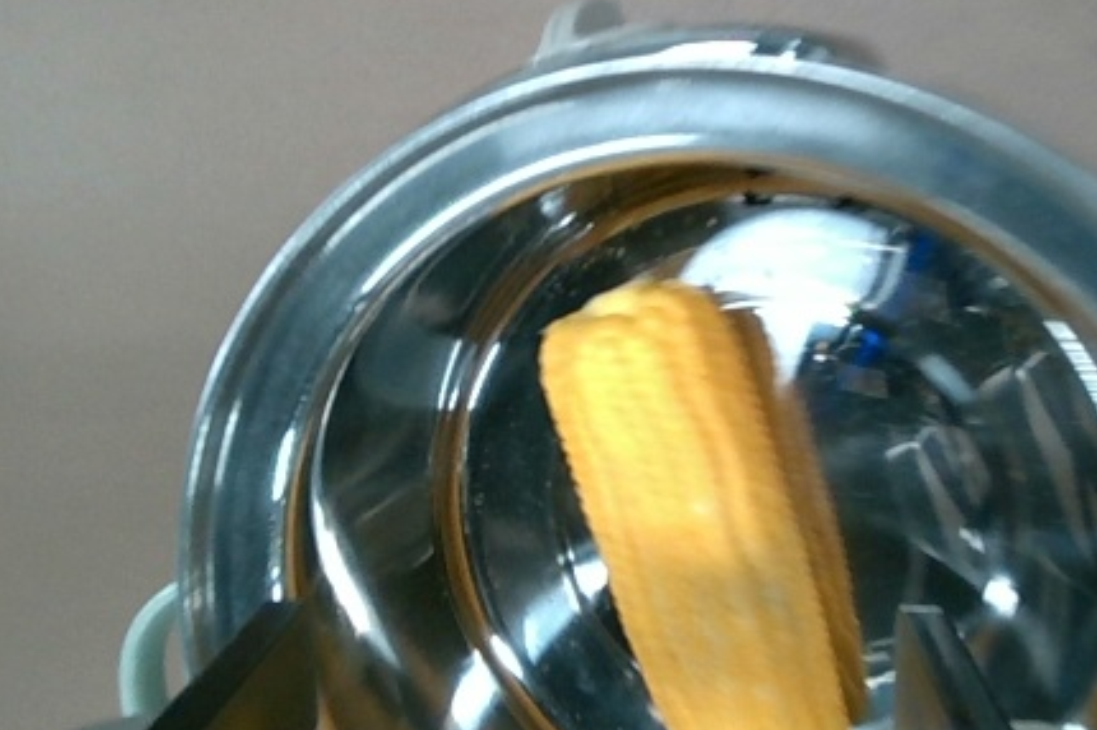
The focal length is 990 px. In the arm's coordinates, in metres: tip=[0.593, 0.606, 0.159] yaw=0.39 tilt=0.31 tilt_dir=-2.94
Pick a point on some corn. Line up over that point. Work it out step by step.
Corn: pixel (702, 575)
Where the gripper would land: (677, 558)
Gap right in the image ≈ 0.005 m
Gap up in the image ≈ -0.003 m
Image right, in the arm's axes = (cos(yaw), sin(yaw)) = (cos(0.39), sin(0.39)) = (0.925, 0.380)
Image up, in the arm's axes = (-sin(yaw), cos(yaw)) = (-0.380, 0.925)
Move = gap right * image right + gap up * image up = 0.005 * (0.925, 0.380) + (-0.003) * (-0.380, 0.925) = (0.006, -0.001) m
Target = tip + move = (0.593, 0.606) + (0.006, -0.001) = (0.599, 0.605) m
Distance to move = sqrt(0.006^2 + (-0.001)^2) = 0.006 m
Lined up before the move (within 0.02 m)? 0.006 < 0.02, so yes
